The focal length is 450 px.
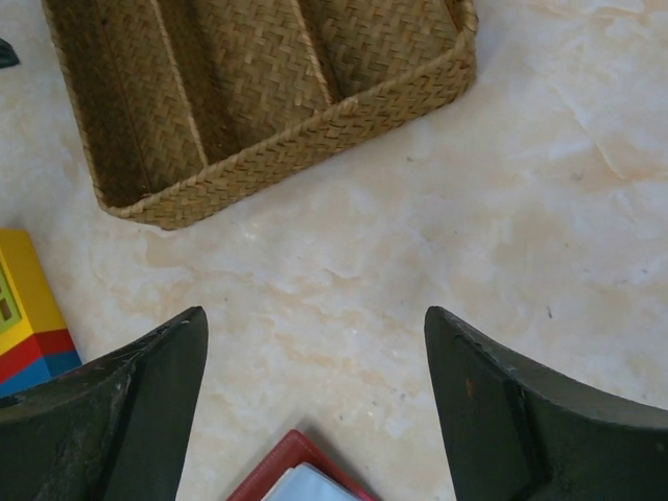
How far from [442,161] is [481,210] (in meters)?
0.041

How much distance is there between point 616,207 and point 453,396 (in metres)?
0.210

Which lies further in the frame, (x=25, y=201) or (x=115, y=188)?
(x=25, y=201)

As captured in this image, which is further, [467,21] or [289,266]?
[289,266]

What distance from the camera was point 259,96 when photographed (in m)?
0.331

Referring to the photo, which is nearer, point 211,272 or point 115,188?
point 115,188

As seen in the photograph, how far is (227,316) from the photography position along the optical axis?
0.333 m

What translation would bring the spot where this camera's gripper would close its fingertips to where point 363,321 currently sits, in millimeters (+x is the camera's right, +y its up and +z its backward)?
(26, -27, -155)

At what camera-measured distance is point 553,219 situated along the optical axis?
10.79 inches

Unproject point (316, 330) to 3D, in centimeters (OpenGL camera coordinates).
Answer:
(-1.2, -5.5, -31.3)

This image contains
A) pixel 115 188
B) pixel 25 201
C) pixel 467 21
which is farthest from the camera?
pixel 25 201

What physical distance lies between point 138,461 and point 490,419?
0.073 meters

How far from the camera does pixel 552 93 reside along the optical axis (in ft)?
0.909

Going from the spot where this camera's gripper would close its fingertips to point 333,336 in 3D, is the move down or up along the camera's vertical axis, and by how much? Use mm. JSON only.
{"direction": "down", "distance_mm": 37}

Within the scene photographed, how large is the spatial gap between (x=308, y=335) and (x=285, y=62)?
19.7cm

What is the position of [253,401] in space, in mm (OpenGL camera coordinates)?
(-59, -109, -324)

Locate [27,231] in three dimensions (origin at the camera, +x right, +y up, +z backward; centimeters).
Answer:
(-26.9, 1.7, -39.0)

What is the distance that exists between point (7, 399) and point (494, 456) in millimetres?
91

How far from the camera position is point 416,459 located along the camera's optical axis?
291 millimetres

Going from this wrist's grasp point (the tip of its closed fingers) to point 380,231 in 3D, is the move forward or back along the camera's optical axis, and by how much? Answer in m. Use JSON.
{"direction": "forward", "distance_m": 0.154}

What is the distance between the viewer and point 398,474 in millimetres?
293

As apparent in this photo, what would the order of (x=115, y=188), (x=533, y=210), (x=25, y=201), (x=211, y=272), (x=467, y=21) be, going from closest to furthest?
1. (x=467, y=21)
2. (x=533, y=210)
3. (x=115, y=188)
4. (x=211, y=272)
5. (x=25, y=201)

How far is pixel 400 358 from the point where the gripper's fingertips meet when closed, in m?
0.163

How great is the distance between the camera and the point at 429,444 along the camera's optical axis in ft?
0.948

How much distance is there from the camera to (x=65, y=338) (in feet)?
1.203

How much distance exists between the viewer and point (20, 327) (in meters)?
0.347

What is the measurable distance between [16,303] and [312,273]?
239 mm
